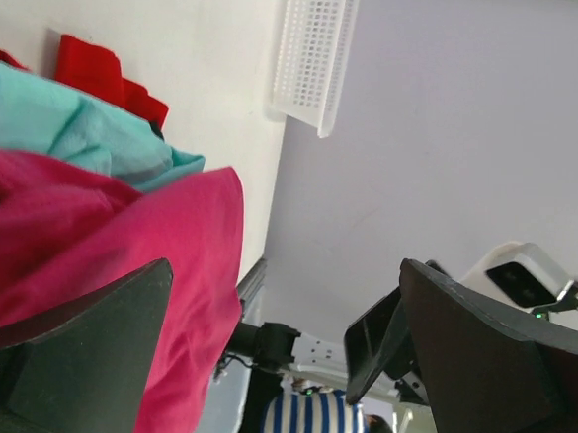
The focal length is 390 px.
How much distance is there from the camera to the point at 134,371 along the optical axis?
11.5 cm

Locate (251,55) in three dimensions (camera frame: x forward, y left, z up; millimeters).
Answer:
(573, 55, 238)

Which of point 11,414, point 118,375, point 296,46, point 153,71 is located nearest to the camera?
point 11,414

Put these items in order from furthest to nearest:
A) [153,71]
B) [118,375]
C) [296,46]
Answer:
1. [296,46]
2. [153,71]
3. [118,375]

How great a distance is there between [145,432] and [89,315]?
15.5cm

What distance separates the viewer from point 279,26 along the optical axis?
671 mm

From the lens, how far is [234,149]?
23.42 inches

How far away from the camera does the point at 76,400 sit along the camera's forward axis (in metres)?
0.084

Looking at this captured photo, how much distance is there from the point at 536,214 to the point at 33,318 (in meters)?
1.012

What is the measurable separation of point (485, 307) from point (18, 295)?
12.4cm

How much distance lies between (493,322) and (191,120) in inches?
15.73

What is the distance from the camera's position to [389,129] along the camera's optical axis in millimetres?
914

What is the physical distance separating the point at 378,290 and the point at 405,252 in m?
0.120

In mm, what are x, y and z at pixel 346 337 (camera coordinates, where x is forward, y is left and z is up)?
(330, -49, -104)

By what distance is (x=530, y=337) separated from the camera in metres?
0.073

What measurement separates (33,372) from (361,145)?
0.914 metres

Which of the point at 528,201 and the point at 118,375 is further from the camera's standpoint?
the point at 528,201

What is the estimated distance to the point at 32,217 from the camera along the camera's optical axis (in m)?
0.117

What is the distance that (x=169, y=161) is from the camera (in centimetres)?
24.6

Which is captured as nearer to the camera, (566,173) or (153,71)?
(153,71)

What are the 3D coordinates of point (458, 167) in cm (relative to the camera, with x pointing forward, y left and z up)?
(89.8, -39.4, 11.5)

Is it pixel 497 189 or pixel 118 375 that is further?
pixel 497 189

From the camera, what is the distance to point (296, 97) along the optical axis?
28.11 inches
